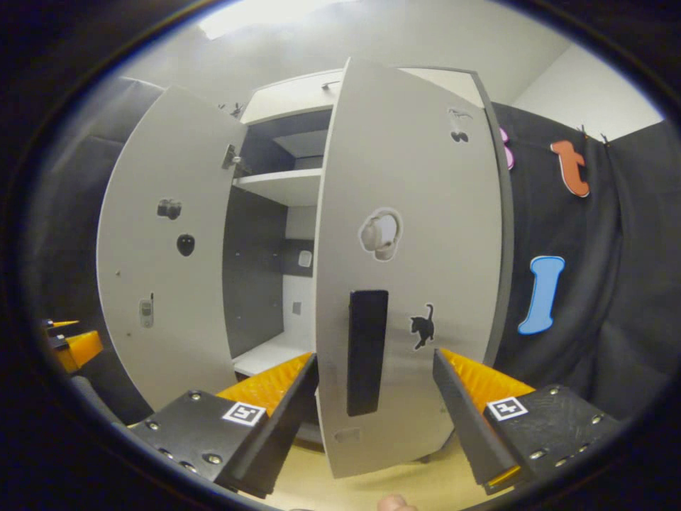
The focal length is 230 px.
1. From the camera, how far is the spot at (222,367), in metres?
0.374
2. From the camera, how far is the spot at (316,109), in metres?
0.349
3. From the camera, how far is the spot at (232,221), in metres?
0.425
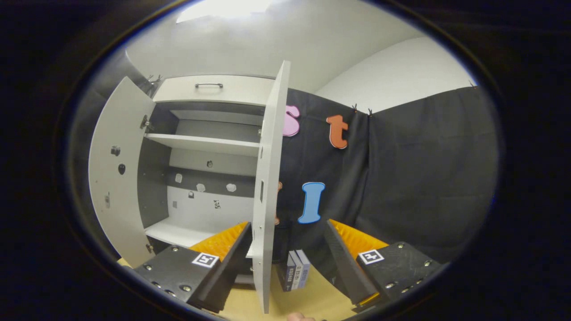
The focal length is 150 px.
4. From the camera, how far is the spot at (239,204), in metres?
0.660
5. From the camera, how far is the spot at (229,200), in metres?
0.647
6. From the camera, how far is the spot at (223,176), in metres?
0.644
